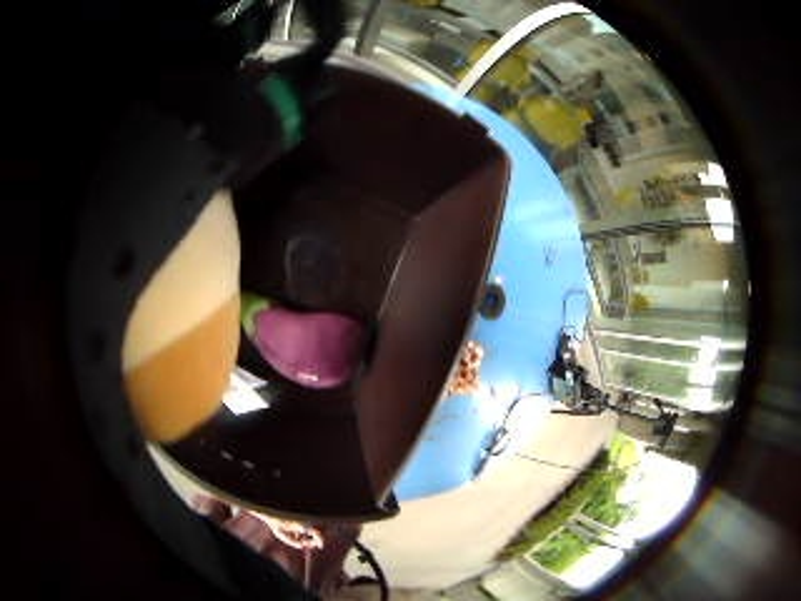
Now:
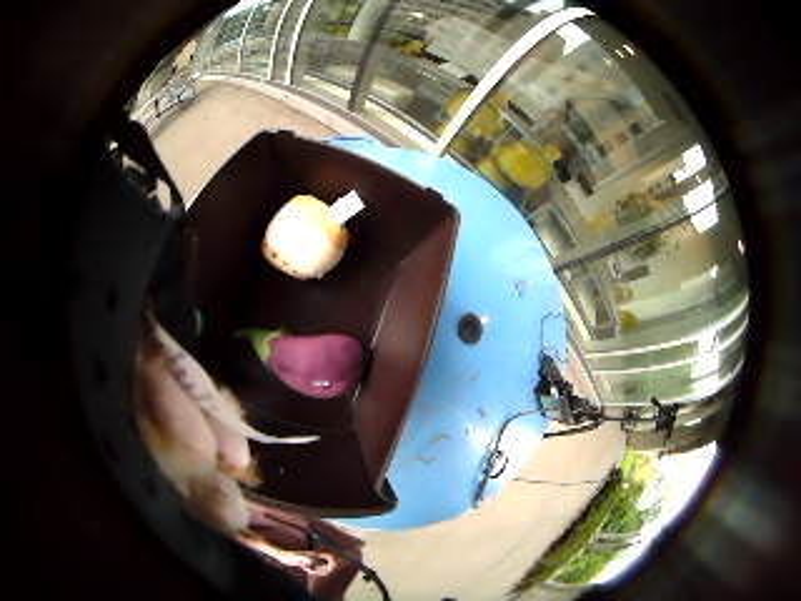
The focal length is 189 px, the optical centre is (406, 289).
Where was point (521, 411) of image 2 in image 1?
[532, 392]
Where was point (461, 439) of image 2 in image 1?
[469, 418]
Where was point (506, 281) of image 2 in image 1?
[537, 248]
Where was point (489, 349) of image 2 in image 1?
[509, 323]
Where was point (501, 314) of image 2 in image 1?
[525, 284]
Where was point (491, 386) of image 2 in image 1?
[506, 365]
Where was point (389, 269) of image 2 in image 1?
[397, 224]
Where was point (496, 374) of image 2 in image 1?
[513, 351]
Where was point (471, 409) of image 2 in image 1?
[483, 388]
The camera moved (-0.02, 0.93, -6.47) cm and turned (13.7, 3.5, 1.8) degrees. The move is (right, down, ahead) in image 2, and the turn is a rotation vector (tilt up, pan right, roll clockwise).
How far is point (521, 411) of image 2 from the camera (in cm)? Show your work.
In image 1: (532, 392)
Lens distortion: too large to triangulate
Estimated depth ≈ 41.0 cm
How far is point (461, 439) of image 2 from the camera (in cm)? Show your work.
In image 1: (469, 418)
Lens distortion: too large to triangulate
Estimated depth ≈ 33.0 cm
